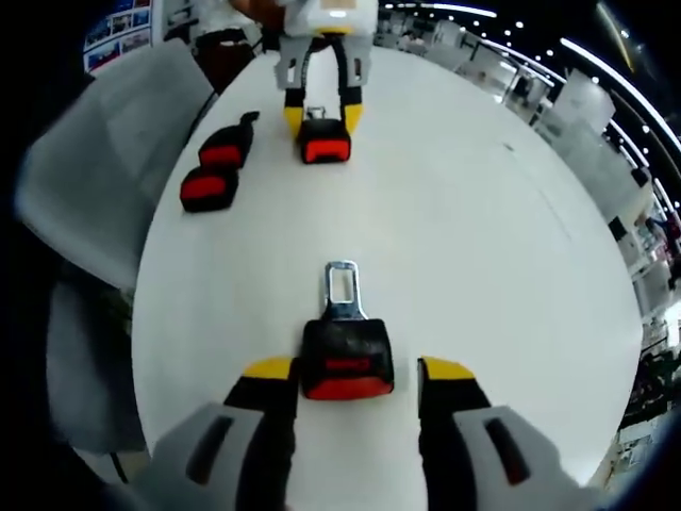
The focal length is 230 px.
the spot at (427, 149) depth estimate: 27.2 cm
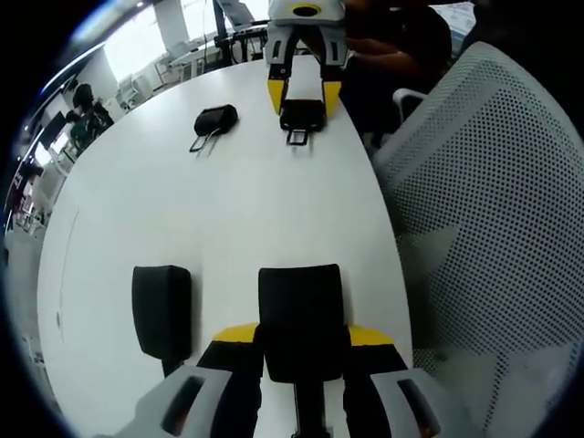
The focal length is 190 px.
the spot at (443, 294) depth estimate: 12.6 cm
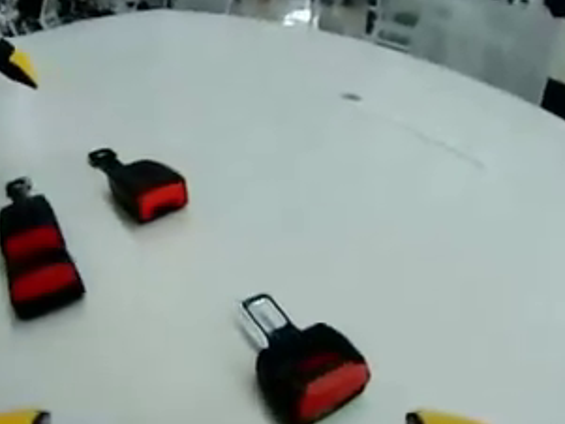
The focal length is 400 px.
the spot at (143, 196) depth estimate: 30.2 cm
